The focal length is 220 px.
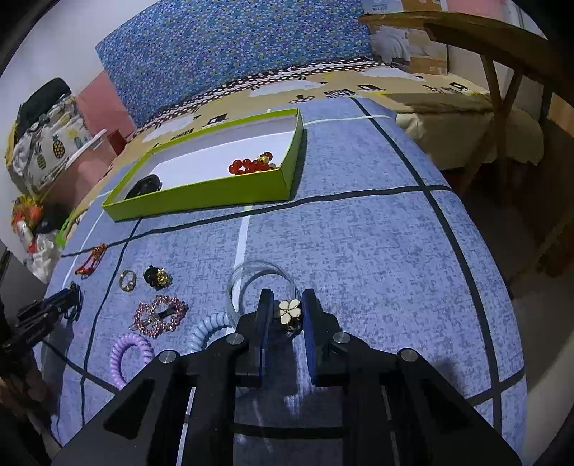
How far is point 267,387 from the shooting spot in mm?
100

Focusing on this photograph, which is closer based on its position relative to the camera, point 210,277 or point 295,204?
point 210,277

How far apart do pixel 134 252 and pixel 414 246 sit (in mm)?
257

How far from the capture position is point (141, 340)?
0.415 ft

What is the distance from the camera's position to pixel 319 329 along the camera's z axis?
84 millimetres

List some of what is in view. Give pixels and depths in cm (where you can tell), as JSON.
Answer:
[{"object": "wooden chair", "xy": [495, 89]}, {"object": "light-blue coil tie", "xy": [207, 330]}, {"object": "pink rhinestone clip", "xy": [159, 315], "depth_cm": 13.9}, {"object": "gold ring", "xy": [127, 280]}, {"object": "white flower charm", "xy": [290, 312], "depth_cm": 11.4}, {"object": "purple coil tie", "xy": [125, 355]}]

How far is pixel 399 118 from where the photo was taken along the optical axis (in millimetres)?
415

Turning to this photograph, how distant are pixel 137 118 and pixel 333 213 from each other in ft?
5.462

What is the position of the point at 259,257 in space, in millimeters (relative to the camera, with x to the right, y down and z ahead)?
(-18, 12, 157)

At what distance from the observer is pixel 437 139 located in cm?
43.6

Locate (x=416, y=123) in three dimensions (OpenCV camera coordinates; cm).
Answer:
(31.9, -28.6, 41.1)

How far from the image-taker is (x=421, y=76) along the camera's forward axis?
26.48 inches

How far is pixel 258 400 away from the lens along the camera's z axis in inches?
3.78

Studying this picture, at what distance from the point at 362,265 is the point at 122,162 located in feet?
3.272

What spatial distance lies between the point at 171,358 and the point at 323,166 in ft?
0.659

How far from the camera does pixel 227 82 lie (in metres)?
1.079

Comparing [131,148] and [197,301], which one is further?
[131,148]

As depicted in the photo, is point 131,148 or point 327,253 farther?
point 131,148
